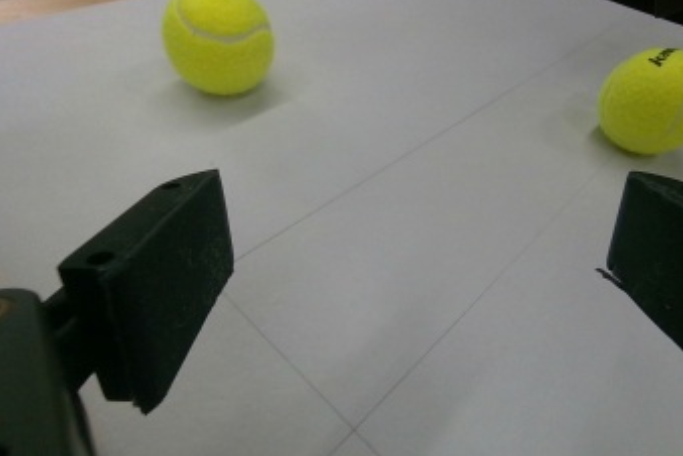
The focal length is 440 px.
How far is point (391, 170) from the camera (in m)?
0.25
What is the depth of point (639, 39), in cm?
45.5
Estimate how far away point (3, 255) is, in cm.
18.0
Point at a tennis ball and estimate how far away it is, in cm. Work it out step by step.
Position in the image: (657, 91)
Edge pixels: (657, 49), (657, 152)
Apparent size = 152 − 49 = 103 px
Real size ≈ 6.3 cm
Distance = focal length × real size ÷ apparent size = 440 × 6.3 ÷ 103 = 26.9 cm
